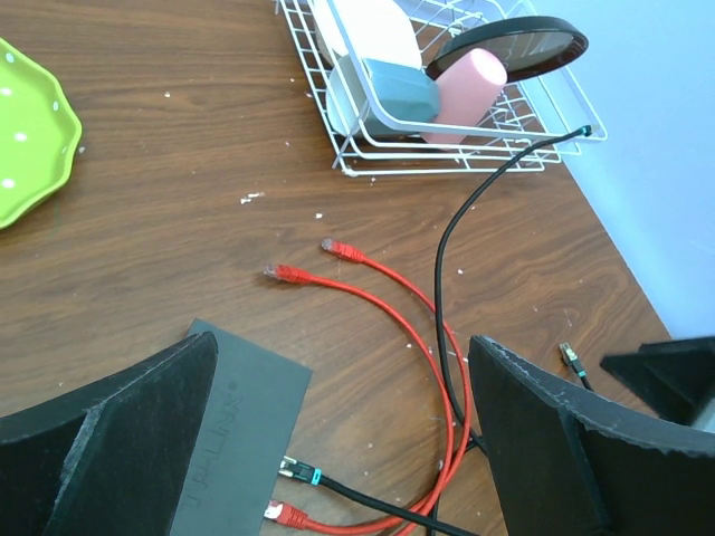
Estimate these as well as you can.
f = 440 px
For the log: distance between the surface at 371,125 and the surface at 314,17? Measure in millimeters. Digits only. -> 148
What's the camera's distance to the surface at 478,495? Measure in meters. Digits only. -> 0.402
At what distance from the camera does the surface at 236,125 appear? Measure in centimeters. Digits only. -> 44.3
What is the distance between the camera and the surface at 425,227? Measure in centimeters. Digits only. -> 51.6
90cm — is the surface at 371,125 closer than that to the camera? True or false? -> true
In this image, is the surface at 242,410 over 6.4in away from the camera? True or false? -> true
